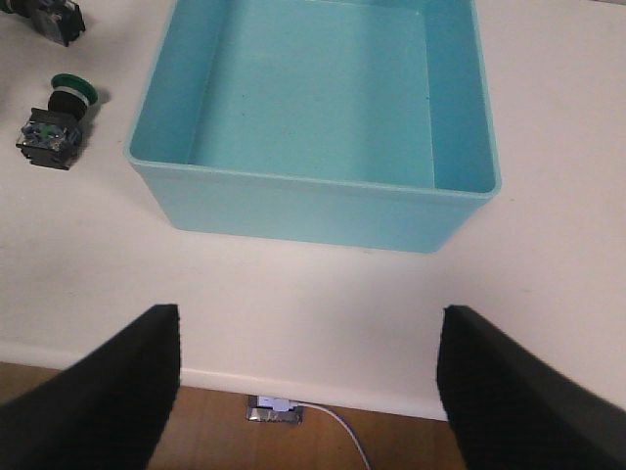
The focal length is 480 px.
If I'm looking through this camera, how far away is the spot at pixel [176, 350]?
A: 79mm B: 113mm C: 55mm D: 39mm
Answer: B
How much more remote from the camera is the spot at pixel [416, 132] than the spot at pixel [222, 204]?
A: 114mm B: 171mm
Answer: A
Give the depth of the spot at pixel [150, 186] relative to the camera.
A: 319mm B: 155mm
Answer: A
Measure the spot at pixel [238, 26] to the spot at pixel [531, 156], straight line.
A: 118mm B: 315mm C: 193mm
Answer: B
Say the depth of the spot at pixel [531, 156].
A: 250mm B: 141mm C: 79mm D: 445mm
Answer: D
